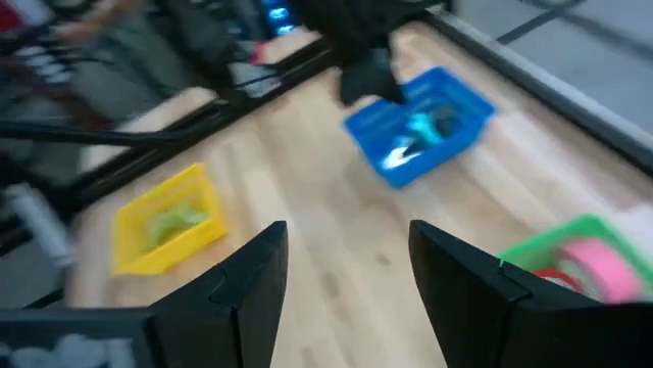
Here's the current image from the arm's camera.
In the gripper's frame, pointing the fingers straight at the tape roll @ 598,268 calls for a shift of 8.1 inches to the right and 3.9 inches down.
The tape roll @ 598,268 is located 10.3 inches from the end effector's fingertips.
